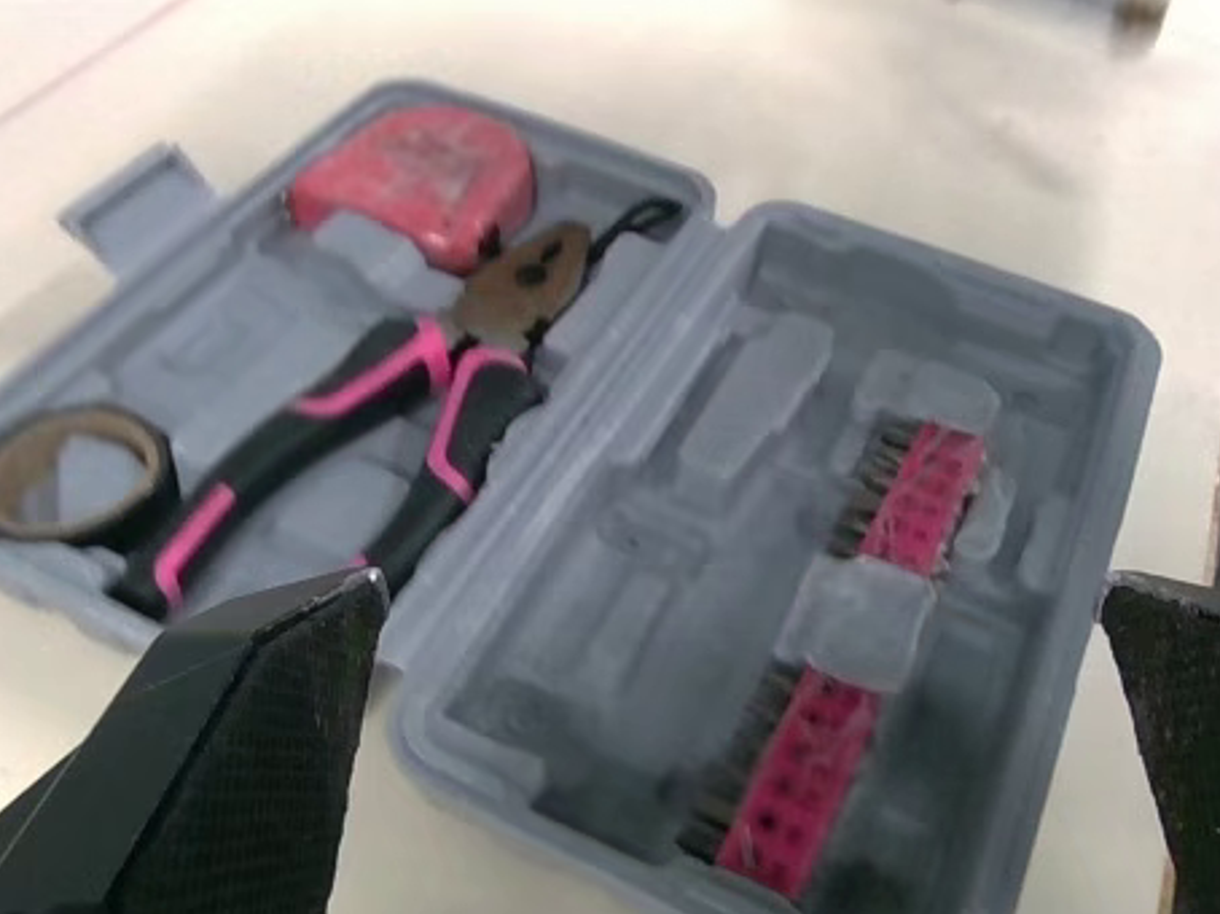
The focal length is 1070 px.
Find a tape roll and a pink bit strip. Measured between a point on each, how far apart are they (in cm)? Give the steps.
Tape roll: pixel (22, 466), depth: about 24.4 cm
Pink bit strip: pixel (428, 348), depth: about 26.4 cm
Gap in the image plane: about 9.5 cm
Depth gap = 26.4 - 24.4 = 2.0 cm
Total distance = sqrt(gap in the image plane^2 + depth gap^2) = sqrt(9.5^2 + 2.0^2) = 9.7 cm
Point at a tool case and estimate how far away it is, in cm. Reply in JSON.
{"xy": [581, 641], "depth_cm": 22.7}
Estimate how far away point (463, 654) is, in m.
0.216
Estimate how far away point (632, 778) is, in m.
0.210
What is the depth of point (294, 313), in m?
0.280
